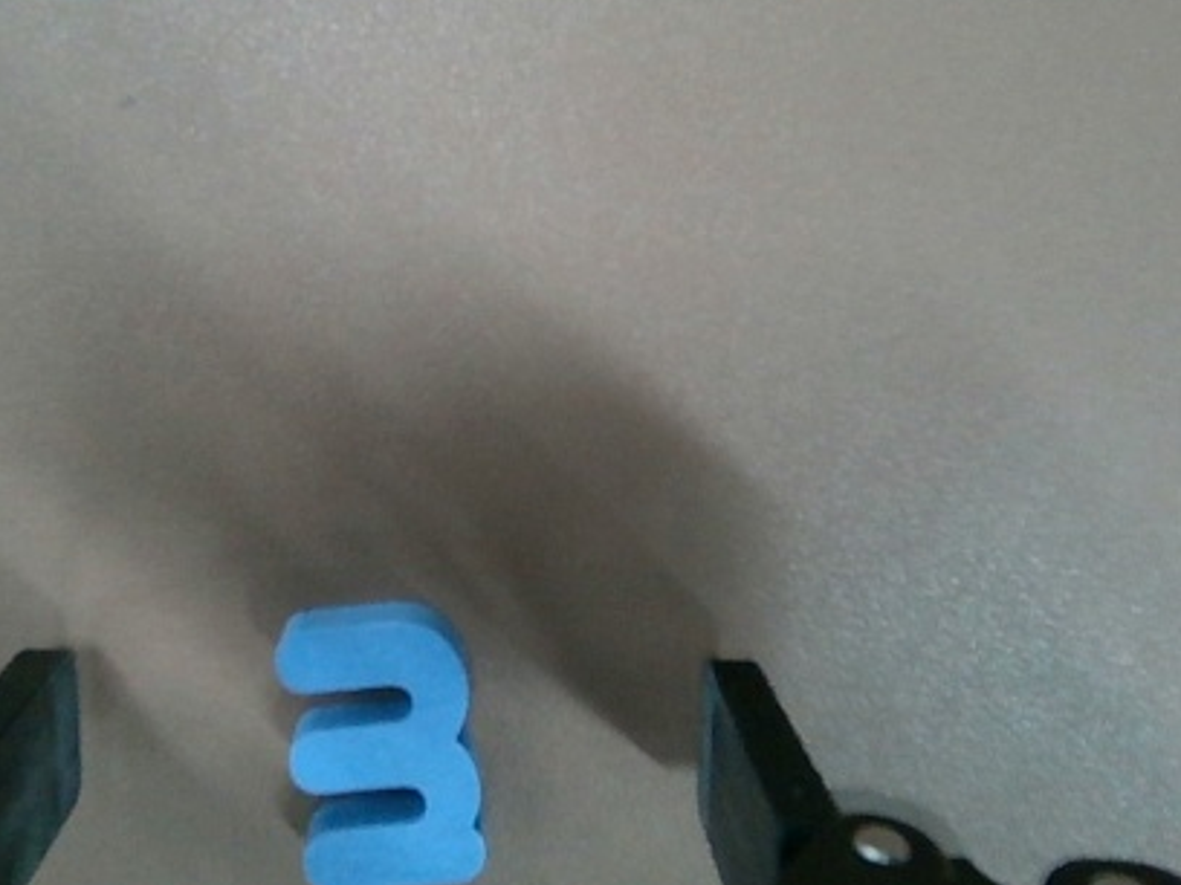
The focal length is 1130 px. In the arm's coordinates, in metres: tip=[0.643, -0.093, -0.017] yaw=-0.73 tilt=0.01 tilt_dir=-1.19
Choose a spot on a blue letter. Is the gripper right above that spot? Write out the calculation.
Blue letter: pixel (386, 753)
Where the gripper would land: (390, 716)
Error right in the picture ≈ 0.001 m
Error up in the picture ≈ 0.003 m
Picture right, in the arm's axes = (cos(yaw), sin(yaw)) = (cos(-0.73), sin(-0.73)) = (0.745, -0.667)
Picture up, in the arm's axes = (-sin(yaw), cos(yaw)) = (0.667, 0.745)
Move = error right · picture right + error up · picture up = 0.001 · (0.745, -0.667) + 0.003 · (0.667, 0.745) = (0.003, 0.002) m
New position = tip + move = (0.643, -0.093) + (0.003, 0.002) = (0.646, -0.091) m
Length of the move = √(0.003² + 0.002²) = 0.004 m
Lined up (within 0.02 m)? 0.004 < 0.02, so yes
